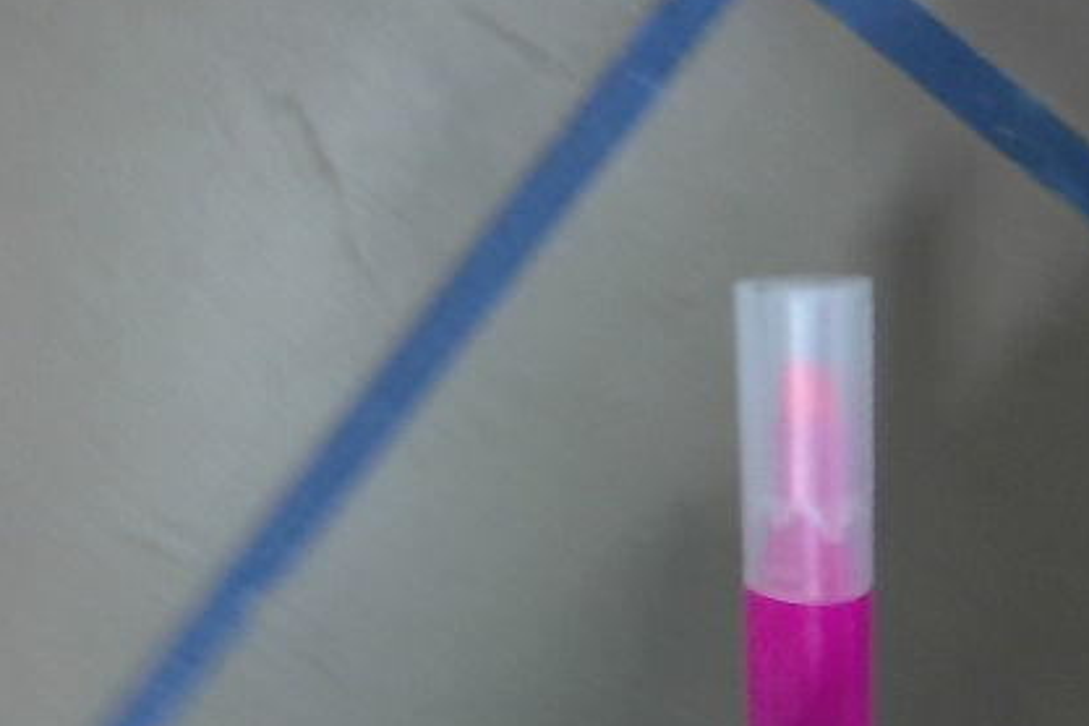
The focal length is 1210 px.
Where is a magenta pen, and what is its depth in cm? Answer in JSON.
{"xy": [805, 330], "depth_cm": 13.7}
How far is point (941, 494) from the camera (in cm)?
22.4
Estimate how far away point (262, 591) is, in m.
0.237
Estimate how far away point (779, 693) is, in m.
0.141
